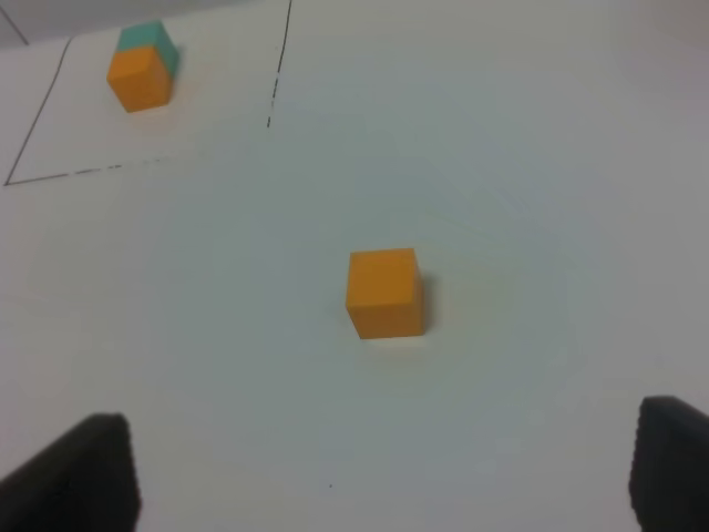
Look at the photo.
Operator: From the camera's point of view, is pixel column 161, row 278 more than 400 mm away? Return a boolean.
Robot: true
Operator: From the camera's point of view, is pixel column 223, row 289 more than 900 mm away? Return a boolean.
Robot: false
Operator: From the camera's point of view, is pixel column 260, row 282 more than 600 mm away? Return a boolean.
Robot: false
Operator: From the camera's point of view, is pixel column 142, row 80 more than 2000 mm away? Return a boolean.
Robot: false
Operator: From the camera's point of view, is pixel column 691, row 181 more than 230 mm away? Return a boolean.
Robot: true
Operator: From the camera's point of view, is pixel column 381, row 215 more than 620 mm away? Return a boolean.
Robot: false
